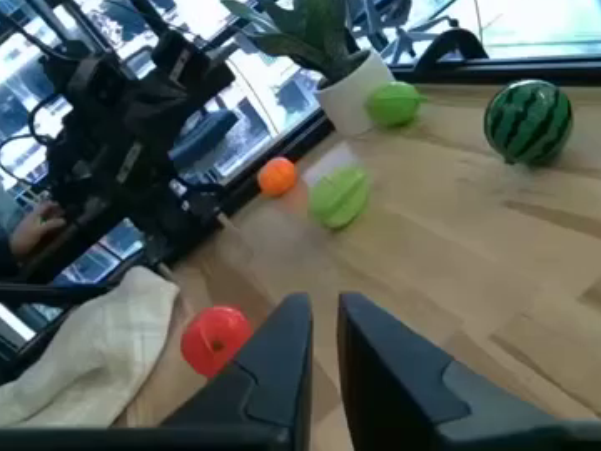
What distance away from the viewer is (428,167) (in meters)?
0.53

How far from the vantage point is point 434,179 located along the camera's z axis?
20.04 inches

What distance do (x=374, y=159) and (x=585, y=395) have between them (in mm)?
394

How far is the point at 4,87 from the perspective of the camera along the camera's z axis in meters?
3.29

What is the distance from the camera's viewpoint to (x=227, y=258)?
2.162 ft

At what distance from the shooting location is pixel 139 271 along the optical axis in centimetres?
69.9

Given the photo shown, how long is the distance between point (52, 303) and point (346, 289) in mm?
486

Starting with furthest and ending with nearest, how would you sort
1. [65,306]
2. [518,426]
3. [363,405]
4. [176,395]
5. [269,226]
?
1. [65,306]
2. [269,226]
3. [176,395]
4. [363,405]
5. [518,426]

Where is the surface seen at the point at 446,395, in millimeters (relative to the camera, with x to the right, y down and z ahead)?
(18, 20, 67)

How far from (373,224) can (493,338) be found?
204 millimetres

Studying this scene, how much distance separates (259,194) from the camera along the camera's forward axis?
783 mm

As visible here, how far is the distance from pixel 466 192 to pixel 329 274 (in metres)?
0.14

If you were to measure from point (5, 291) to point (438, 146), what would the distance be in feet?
1.97

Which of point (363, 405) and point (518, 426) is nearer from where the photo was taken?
point (518, 426)

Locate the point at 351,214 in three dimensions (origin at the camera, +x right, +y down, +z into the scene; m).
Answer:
(0.050, -0.011, 0.542)

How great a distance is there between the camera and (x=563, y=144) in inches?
16.41

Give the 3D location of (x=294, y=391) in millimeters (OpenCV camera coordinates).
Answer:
(-1, 20, 67)

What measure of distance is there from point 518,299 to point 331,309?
0.15m

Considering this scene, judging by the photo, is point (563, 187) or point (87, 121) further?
point (87, 121)

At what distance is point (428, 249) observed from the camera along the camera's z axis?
1.410ft

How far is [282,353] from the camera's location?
0.254 feet

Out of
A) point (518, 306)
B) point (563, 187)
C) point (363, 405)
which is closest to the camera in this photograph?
point (363, 405)

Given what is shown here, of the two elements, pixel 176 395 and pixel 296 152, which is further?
pixel 296 152
